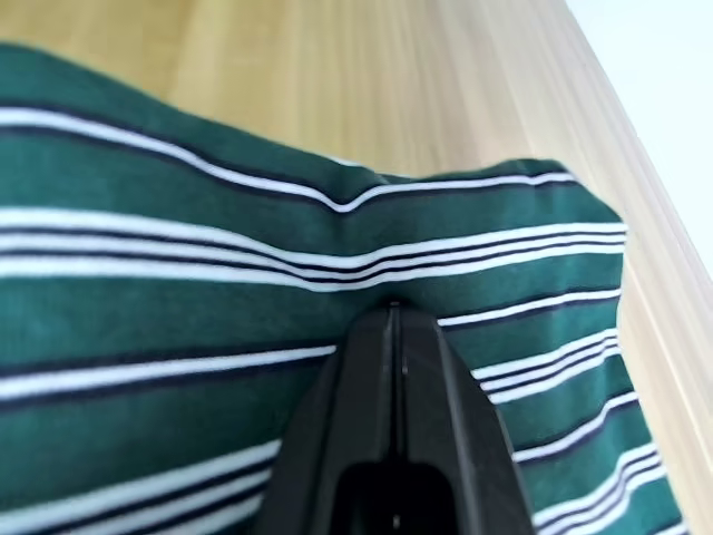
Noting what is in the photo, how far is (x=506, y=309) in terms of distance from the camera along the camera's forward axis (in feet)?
0.37

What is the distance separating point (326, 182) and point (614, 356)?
136 millimetres

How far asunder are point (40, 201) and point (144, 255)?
0.97 inches

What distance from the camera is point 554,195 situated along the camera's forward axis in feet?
0.44

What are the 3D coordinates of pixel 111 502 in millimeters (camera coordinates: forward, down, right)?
(72, 46, -53)

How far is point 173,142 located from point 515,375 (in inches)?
4.99

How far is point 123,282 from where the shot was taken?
0.08 meters

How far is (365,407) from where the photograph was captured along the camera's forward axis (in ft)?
0.20

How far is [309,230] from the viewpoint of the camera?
3.96 inches

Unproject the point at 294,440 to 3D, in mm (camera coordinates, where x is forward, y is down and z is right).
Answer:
(61, 28, -12)

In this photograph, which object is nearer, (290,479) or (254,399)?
(290,479)

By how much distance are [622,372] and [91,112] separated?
205 mm

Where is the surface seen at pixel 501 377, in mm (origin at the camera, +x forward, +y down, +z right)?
(110, 30, 45)

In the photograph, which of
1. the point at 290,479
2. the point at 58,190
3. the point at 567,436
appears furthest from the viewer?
the point at 567,436

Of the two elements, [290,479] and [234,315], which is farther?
[234,315]

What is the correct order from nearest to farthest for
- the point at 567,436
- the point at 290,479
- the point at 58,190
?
1. the point at 290,479
2. the point at 58,190
3. the point at 567,436

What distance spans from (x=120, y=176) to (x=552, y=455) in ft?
0.49

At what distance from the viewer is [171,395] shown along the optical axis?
79 millimetres

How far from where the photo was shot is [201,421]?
0.267 feet

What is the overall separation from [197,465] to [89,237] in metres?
0.06

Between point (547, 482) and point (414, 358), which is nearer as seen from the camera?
point (414, 358)

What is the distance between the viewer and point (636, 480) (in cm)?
12.6

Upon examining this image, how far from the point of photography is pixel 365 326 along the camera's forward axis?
0.265 ft
